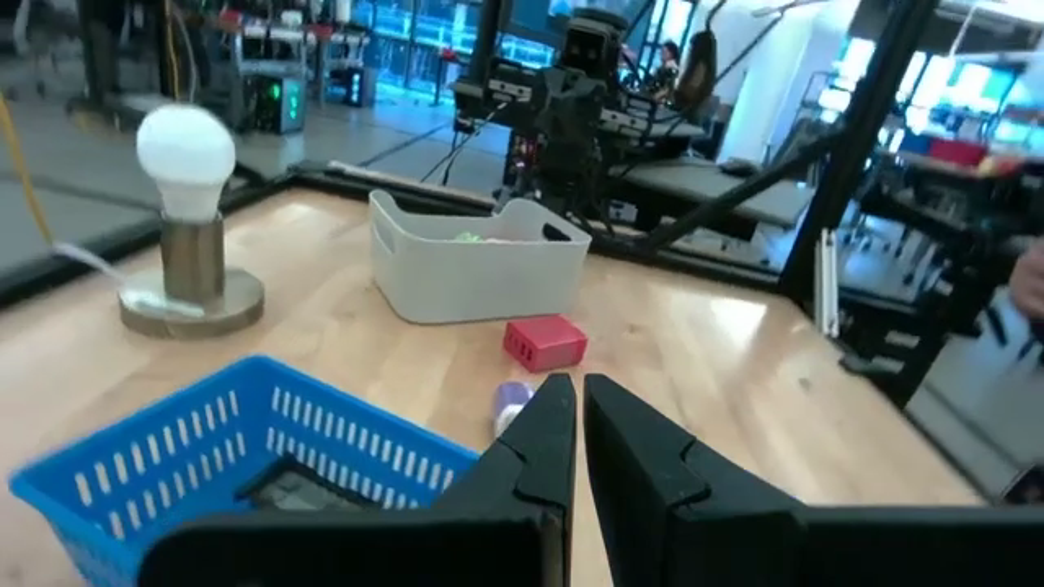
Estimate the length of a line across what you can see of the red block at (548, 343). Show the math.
Actual size ~ 7.5 cm
Edges: (505, 350), (585, 338)
Apparent size = sqrt((585 - 505)**2 + (350 - 338)**2) = 81 px
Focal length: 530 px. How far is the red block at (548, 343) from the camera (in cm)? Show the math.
Distance from the camera = focal length * actual size / apparent size = 530 * 7.5 / 81 = 49.1 cm
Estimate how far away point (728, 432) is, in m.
0.446
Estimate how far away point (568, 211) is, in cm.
74.8
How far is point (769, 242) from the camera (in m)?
1.049
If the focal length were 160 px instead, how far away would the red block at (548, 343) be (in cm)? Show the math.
Distance from the camera = focal length * actual size / apparent size = 160 * 7.5 / 81 = 14.8 cm
